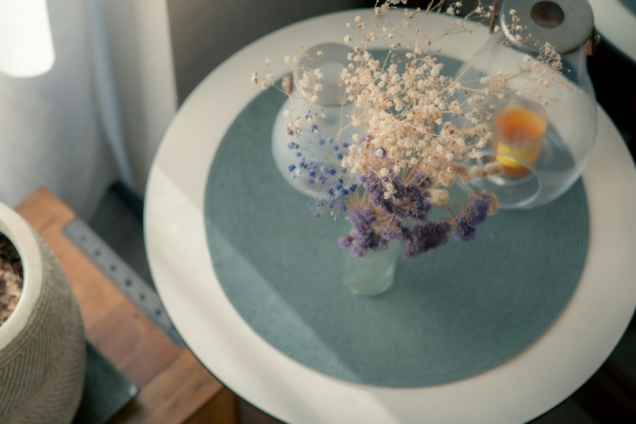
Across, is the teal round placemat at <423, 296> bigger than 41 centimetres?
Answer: no
